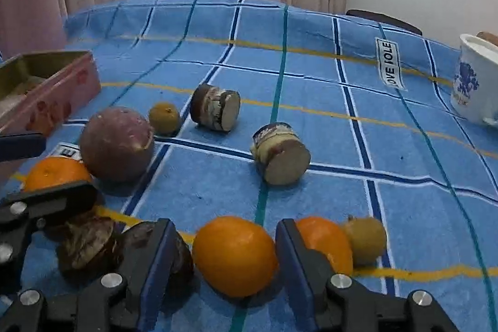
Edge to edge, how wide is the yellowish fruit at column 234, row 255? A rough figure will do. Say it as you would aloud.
three centimetres
